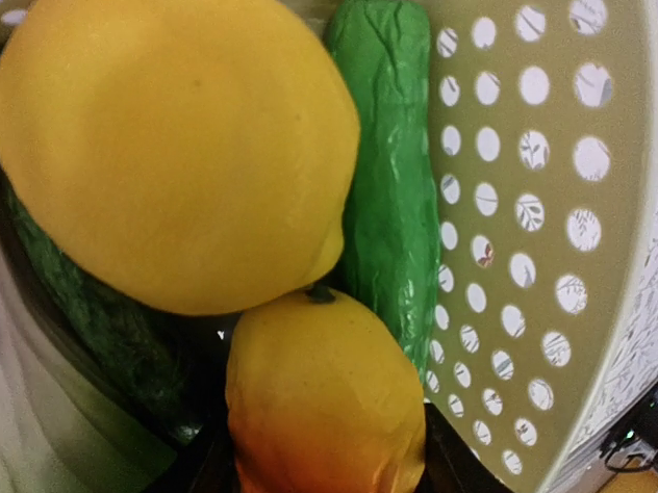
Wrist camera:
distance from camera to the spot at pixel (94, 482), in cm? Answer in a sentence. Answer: The camera sees the spot at pixel (94, 482) at a depth of 6.5cm.
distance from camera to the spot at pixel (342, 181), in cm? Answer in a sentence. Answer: The camera sees the spot at pixel (342, 181) at a depth of 6.2cm.
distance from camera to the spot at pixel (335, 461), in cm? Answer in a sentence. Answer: The camera sees the spot at pixel (335, 461) at a depth of 6.2cm.
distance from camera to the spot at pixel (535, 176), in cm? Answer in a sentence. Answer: The camera sees the spot at pixel (535, 176) at a depth of 6.4cm.
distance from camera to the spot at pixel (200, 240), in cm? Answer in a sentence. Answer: The camera sees the spot at pixel (200, 240) at a depth of 5.0cm.
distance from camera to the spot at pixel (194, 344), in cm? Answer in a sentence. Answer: The camera sees the spot at pixel (194, 344) at a depth of 10.2cm.
